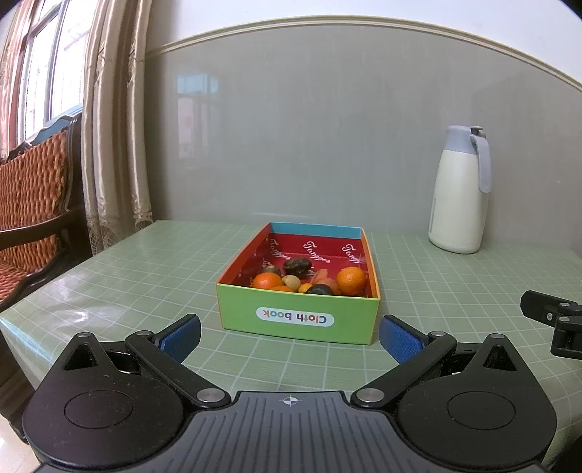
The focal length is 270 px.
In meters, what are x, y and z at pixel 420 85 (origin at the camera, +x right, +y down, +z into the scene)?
(0.309, -0.393, 0.502)

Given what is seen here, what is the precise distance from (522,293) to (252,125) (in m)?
0.689

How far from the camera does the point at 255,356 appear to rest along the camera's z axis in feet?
0.820

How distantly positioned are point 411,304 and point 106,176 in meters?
0.772

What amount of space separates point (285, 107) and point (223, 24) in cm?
33.9

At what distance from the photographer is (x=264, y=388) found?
8.23 inches

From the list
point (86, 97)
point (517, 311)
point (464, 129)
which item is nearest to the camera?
point (517, 311)

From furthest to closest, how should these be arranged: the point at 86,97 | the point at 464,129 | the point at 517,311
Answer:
the point at 86,97
the point at 464,129
the point at 517,311

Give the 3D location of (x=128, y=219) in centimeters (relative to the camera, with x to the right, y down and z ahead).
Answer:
(-47.9, -9.4, 70.0)

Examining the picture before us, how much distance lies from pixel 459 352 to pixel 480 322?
0.909 feet

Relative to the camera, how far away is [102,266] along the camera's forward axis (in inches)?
16.57

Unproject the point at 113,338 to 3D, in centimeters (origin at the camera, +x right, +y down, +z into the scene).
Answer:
(-20.1, 9.9, 24.9)

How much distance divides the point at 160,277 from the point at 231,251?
14.7 cm

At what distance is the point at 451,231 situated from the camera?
488mm

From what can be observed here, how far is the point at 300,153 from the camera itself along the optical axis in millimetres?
628

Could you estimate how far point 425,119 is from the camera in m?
0.530

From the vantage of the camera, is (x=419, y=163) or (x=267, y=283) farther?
(x=419, y=163)

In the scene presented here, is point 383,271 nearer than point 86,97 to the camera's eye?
Yes

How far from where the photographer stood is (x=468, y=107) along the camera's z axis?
0.487 metres

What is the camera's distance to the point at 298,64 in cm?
54.8

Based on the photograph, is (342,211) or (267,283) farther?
(342,211)

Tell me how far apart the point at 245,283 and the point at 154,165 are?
1.930 ft

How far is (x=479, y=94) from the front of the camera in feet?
1.522
